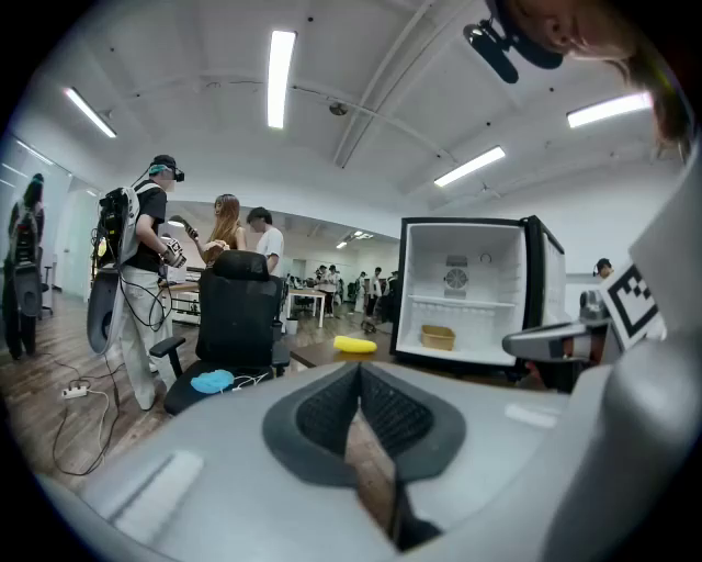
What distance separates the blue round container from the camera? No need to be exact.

Can't see any blue round container

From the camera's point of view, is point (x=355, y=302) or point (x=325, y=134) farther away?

Point (x=355, y=302)

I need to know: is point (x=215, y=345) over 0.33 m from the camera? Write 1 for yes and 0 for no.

1

